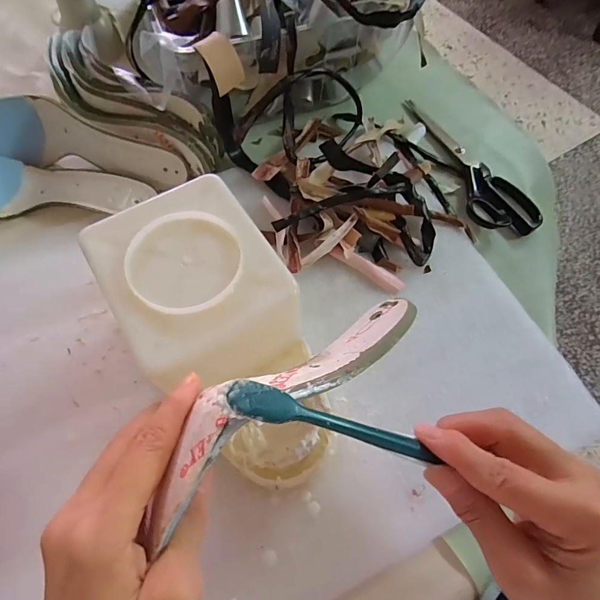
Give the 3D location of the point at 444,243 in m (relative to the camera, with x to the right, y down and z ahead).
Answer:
(0.138, -0.054, 0.375)

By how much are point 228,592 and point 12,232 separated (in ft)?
1.190

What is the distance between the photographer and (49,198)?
39.6cm

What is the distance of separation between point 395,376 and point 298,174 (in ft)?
0.702

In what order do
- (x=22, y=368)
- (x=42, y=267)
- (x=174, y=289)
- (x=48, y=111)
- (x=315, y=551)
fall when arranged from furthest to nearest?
(x=48, y=111), (x=42, y=267), (x=22, y=368), (x=315, y=551), (x=174, y=289)

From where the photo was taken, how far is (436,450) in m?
0.186

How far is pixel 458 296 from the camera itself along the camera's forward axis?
0.353 m

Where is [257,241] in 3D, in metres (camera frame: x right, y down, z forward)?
(-0.026, -0.035, 0.240)

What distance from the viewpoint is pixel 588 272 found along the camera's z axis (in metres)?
1.193

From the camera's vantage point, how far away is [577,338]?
109.3 centimetres

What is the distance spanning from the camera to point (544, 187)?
1.456 feet

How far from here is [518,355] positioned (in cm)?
32.9

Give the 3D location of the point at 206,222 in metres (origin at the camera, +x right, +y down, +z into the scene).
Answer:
(-0.058, -0.048, 0.246)

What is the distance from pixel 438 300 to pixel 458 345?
1.71 inches

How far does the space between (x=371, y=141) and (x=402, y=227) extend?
0.118 meters

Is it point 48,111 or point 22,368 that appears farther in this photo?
point 48,111

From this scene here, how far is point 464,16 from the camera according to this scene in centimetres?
181.3

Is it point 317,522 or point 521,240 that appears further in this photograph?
point 521,240

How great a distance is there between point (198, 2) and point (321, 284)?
0.309m

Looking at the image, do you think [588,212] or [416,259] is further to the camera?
[588,212]

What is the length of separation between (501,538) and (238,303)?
17.2 centimetres

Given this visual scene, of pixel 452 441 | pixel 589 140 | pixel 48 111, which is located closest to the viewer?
pixel 452 441

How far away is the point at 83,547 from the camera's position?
144 millimetres
